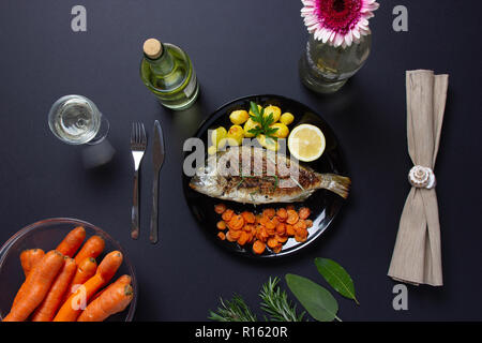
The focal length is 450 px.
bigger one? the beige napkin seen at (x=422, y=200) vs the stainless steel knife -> the beige napkin
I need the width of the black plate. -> 26.4 centimeters
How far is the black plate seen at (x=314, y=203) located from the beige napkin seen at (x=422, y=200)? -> 17.3 centimeters
